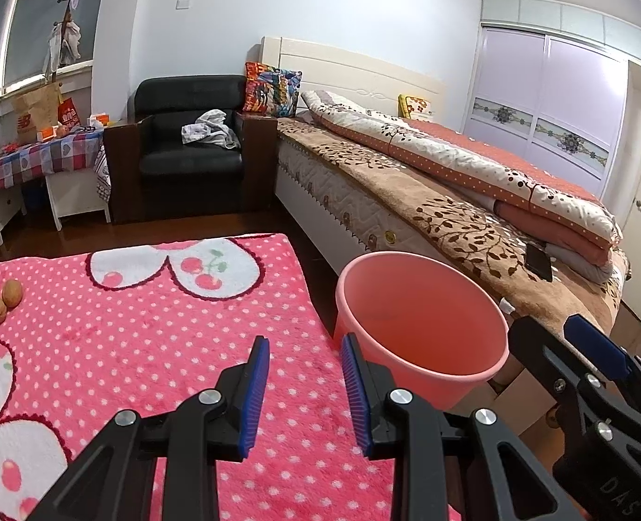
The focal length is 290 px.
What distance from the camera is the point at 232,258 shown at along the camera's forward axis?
14.49 inches

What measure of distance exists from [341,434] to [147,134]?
164.8cm

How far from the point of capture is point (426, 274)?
1.335 ft

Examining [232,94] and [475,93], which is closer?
[232,94]

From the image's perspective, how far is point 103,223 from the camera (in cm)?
126.9

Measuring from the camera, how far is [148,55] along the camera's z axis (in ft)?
4.34

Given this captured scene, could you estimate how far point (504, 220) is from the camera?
2.222ft

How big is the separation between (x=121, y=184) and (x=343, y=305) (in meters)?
1.41

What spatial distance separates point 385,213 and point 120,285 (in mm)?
660

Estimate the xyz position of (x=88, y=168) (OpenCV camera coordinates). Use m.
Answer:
(-1.175, -0.486, 1.060)

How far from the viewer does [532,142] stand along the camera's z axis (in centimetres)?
205.9

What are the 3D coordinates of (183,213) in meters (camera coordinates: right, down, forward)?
(-0.722, -0.253, 1.393)

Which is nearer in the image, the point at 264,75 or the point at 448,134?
the point at 264,75

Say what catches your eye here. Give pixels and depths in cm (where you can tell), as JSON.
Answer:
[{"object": "checkered-cloth side table", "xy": [24, 163]}, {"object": "pink polka-dot blanket", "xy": [141, 335], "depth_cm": 24.5}, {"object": "black armchair", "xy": [192, 149], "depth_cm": 132.8}, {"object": "pink plastic bin", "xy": [421, 330], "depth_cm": 43.4}]

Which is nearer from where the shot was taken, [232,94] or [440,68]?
[232,94]

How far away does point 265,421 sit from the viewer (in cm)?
20.3

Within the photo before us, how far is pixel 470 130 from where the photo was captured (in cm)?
270.5

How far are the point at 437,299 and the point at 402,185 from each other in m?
0.46
